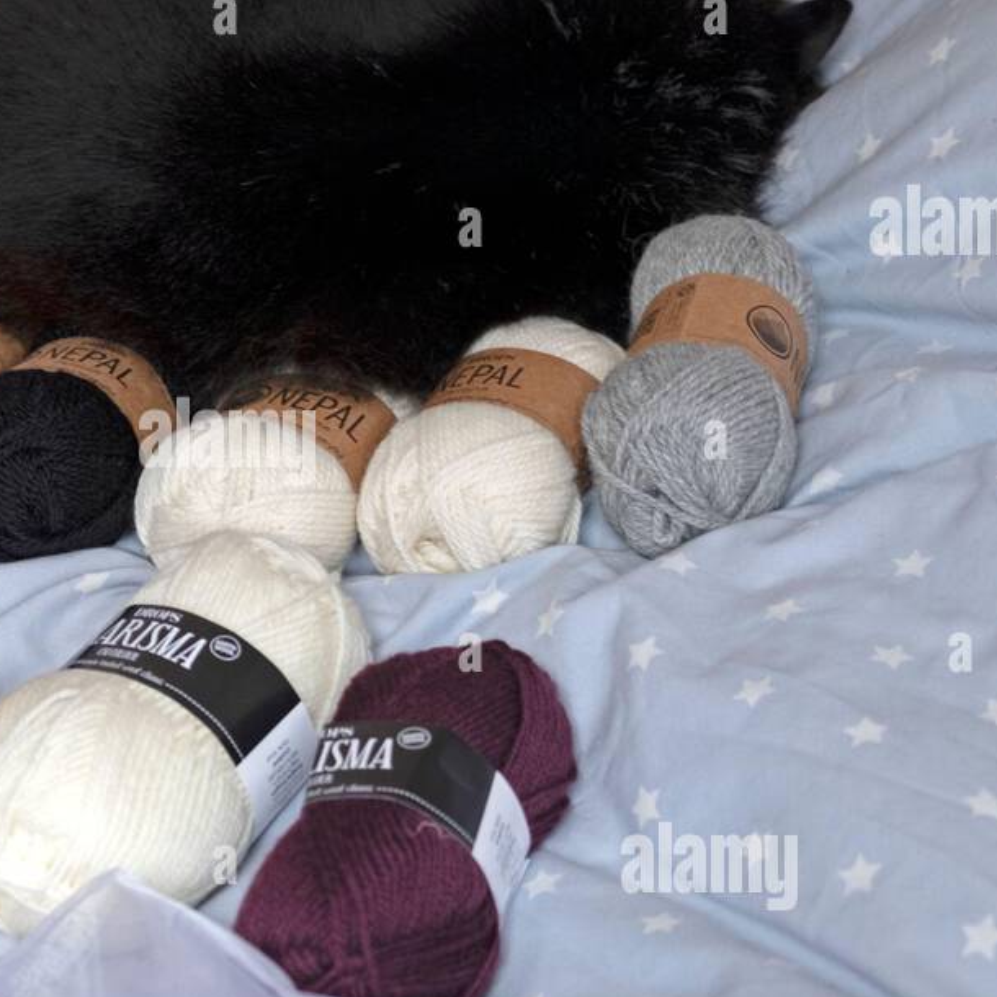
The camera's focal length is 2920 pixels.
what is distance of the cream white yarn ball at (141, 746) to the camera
83.6 centimeters.
